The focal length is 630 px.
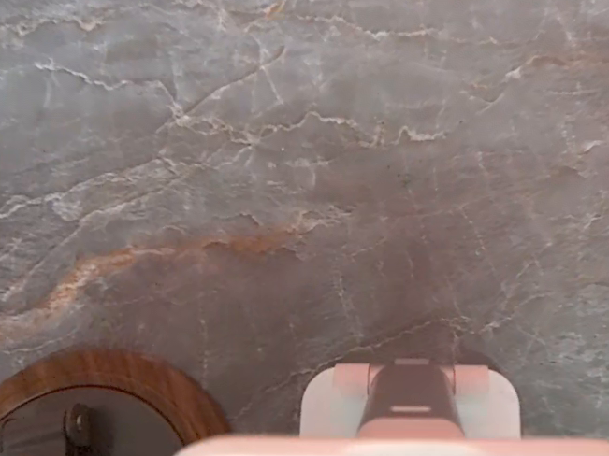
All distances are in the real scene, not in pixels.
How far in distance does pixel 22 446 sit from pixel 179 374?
4.5cm

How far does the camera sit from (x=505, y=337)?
19.6cm

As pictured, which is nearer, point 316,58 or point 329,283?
point 329,283

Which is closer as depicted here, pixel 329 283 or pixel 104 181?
pixel 329 283

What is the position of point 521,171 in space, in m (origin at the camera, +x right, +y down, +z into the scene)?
(0.077, -0.019, 0.214)

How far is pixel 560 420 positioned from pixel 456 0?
0.15 m

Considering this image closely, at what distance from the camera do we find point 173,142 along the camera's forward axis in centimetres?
23.9

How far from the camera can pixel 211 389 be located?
208 millimetres

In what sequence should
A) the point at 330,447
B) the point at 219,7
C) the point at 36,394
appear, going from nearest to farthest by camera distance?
the point at 330,447 < the point at 36,394 < the point at 219,7

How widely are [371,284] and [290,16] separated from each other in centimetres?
10.5

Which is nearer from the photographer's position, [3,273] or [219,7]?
[3,273]

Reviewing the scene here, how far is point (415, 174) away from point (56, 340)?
0.417 feet

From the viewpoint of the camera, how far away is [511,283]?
0.662ft

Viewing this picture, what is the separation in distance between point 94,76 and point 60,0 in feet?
0.12

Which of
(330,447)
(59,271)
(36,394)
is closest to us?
(330,447)

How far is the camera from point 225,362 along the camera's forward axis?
21.0 centimetres

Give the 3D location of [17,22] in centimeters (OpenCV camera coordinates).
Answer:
(-10.4, -7.2, 26.5)

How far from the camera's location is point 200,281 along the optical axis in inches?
8.65

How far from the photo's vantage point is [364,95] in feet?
0.77

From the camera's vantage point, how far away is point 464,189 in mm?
215

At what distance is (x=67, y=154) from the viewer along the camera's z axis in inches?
9.57

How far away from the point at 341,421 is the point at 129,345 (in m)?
0.07

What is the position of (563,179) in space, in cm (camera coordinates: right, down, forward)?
(9.2, -1.6, 21.0)
